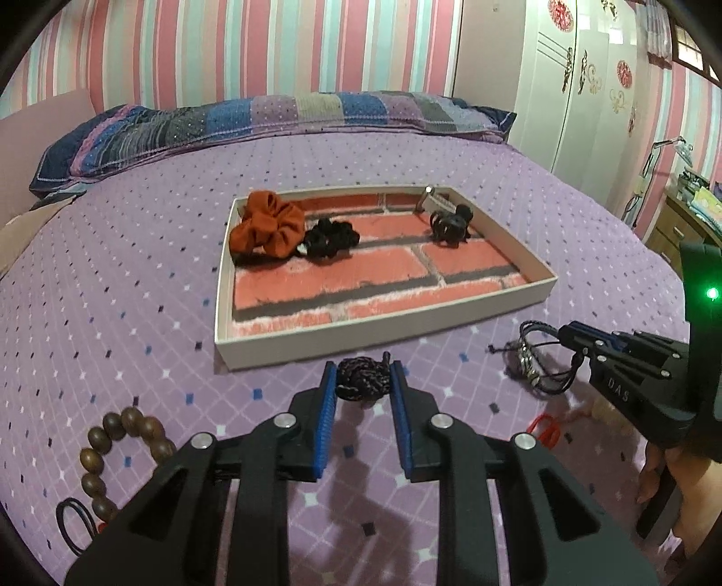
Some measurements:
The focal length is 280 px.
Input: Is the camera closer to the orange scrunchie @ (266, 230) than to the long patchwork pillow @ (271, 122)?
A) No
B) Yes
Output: B) Yes
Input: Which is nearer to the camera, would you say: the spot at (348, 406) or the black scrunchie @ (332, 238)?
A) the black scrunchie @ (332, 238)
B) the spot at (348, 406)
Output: B) the spot at (348, 406)
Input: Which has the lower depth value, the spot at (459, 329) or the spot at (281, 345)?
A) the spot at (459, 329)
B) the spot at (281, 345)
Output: B) the spot at (281, 345)
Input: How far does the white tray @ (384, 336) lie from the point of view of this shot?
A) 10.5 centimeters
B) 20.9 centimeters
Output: B) 20.9 centimeters
